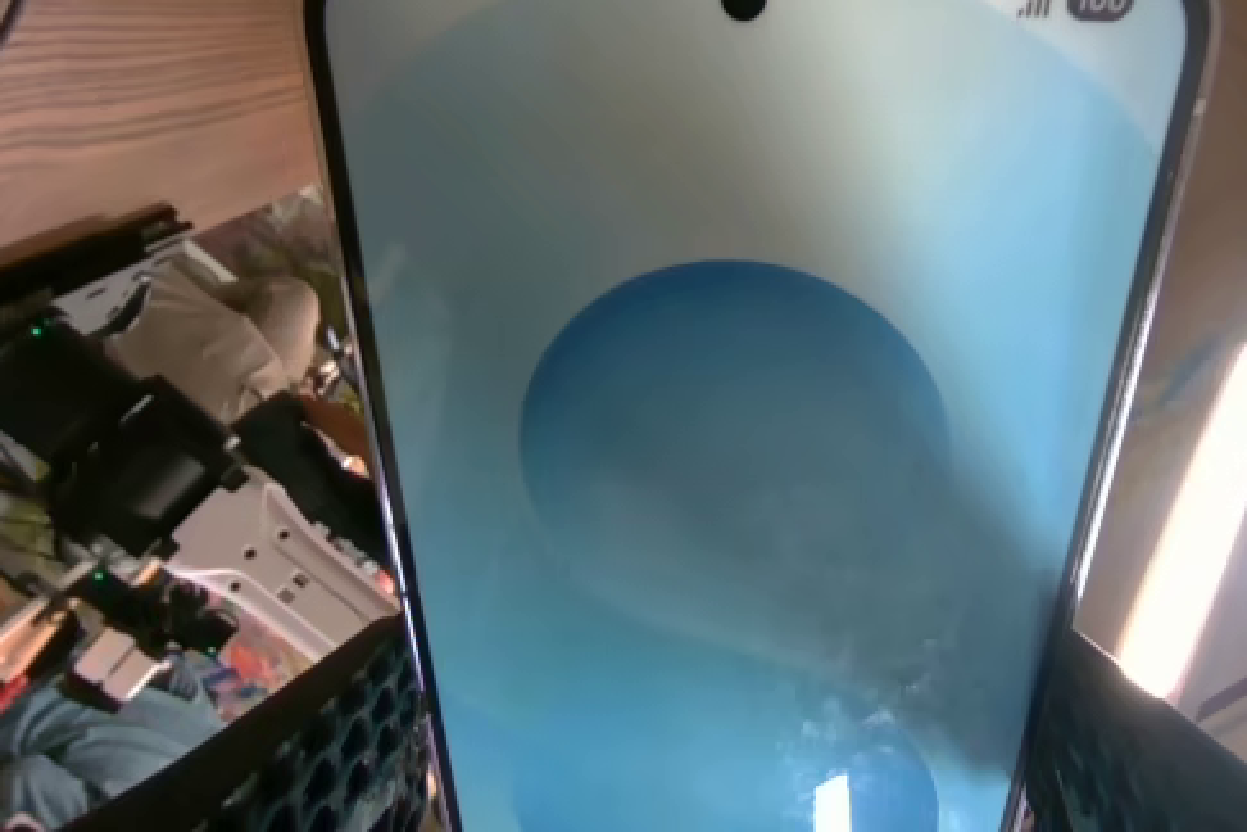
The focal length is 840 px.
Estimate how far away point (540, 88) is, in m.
0.07
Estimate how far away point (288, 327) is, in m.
1.68
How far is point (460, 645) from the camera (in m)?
0.09
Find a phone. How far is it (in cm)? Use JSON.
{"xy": [753, 160], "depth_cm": 7.0}
